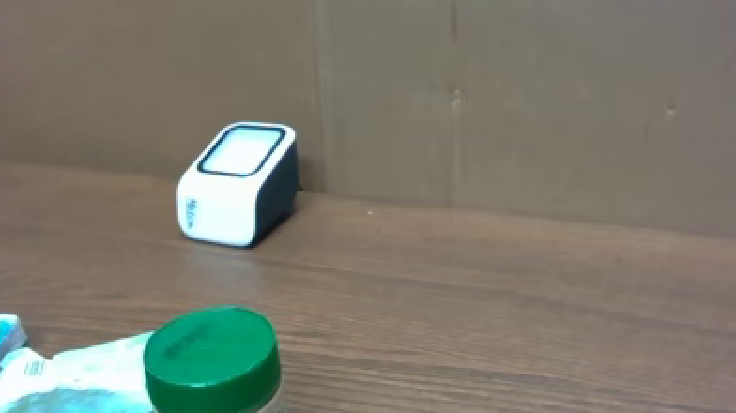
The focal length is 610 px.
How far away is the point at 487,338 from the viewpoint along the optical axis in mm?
435

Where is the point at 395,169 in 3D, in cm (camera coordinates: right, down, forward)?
(2.9, -3.9, 66.5)

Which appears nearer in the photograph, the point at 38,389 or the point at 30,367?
the point at 38,389

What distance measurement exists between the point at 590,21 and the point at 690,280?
0.775 ft

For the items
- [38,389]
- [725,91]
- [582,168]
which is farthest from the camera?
[582,168]

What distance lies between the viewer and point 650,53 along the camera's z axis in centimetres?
53.8

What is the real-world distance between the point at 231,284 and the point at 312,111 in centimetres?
24.0

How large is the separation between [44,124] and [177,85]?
0.271 m

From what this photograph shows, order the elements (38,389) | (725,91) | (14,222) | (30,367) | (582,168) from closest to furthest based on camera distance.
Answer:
(38,389) < (30,367) < (725,91) < (582,168) < (14,222)

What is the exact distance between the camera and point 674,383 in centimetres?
38.3

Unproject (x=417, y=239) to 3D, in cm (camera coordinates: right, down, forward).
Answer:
(4.7, 3.2, 58.4)

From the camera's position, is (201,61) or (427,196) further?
(201,61)

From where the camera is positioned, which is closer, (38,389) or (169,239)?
(38,389)

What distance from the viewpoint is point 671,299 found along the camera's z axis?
0.475 m

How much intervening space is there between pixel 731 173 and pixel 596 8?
0.189 metres

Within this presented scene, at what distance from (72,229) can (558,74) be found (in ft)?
1.693

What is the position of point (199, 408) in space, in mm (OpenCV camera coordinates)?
(-77, 93, 273)

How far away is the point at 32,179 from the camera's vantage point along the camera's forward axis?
0.792 m

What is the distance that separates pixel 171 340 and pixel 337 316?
0.183 meters

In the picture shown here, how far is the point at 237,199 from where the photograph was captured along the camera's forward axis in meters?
0.564

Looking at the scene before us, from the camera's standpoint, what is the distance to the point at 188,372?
0.909 ft

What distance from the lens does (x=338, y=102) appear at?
2.169 ft

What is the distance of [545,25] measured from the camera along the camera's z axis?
559 mm
